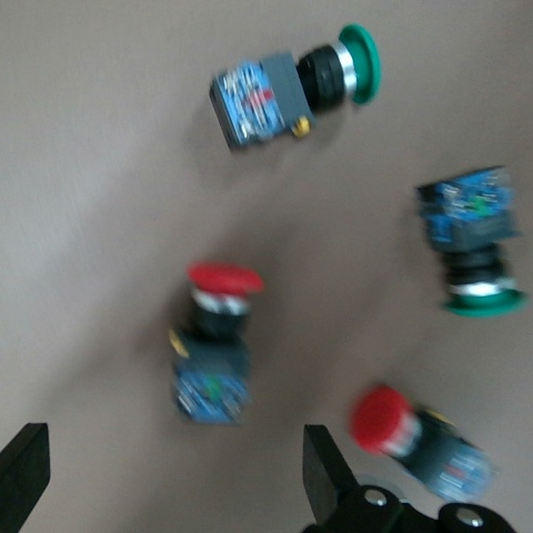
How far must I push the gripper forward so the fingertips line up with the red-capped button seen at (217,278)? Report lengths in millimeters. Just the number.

51

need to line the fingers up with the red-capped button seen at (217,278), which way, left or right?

right

